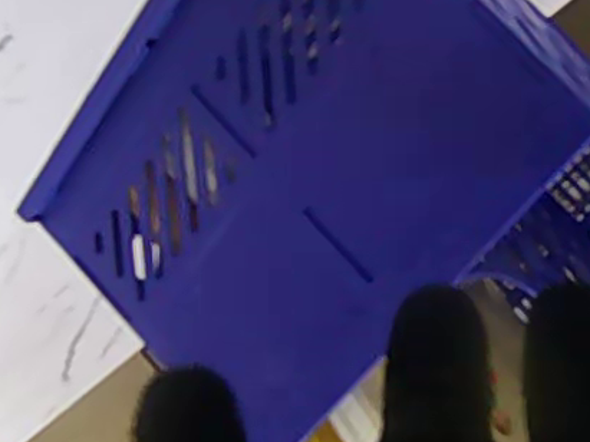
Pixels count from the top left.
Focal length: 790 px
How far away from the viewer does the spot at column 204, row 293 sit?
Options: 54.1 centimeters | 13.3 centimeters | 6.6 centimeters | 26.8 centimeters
26.8 centimeters

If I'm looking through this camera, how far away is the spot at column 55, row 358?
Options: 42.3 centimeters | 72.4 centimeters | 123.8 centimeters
42.3 centimeters

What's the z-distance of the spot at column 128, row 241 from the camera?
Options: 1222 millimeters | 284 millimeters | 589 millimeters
284 millimeters

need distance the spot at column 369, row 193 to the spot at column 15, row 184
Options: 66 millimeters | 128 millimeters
128 millimeters

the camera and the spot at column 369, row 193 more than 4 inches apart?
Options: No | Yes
Yes

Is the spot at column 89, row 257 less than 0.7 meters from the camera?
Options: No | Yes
Yes

